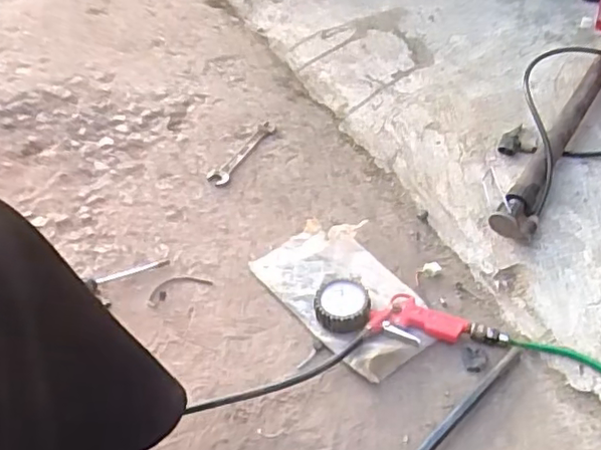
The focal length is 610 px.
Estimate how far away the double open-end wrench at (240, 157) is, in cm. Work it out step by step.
Edges: (211, 184), (274, 125)
Actual size across the line of sight ≈ 15.0 cm
Apparent size = √((274 - 211)² + (184 - 125)²) = 86 px
Depth = focal length × actual size / apparent size = 610 × 15.0 / 86 = 106.4 cm
